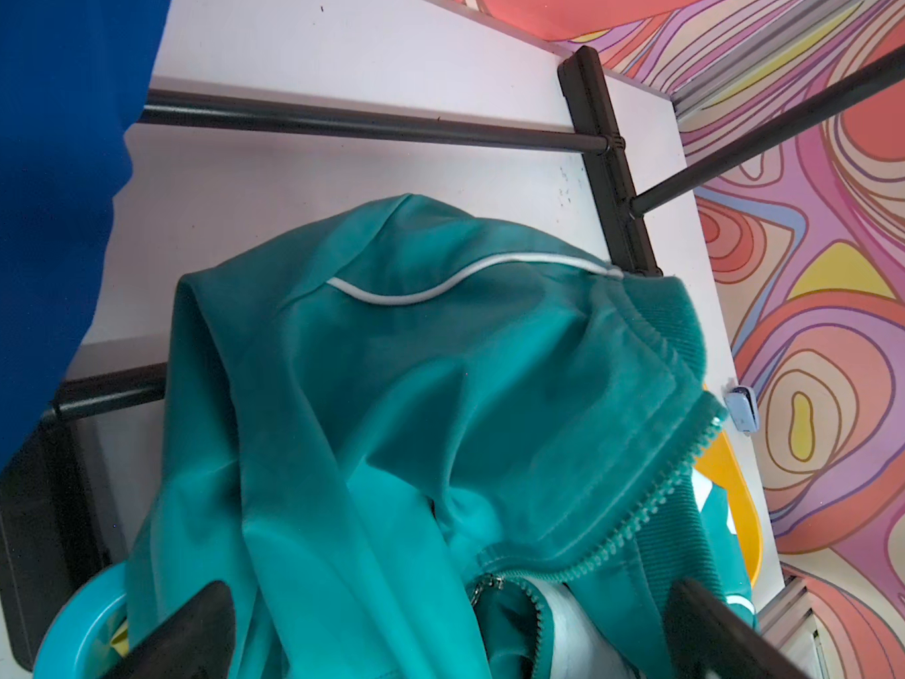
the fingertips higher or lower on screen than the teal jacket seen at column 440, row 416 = lower
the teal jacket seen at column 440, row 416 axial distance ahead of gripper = 0.065 m
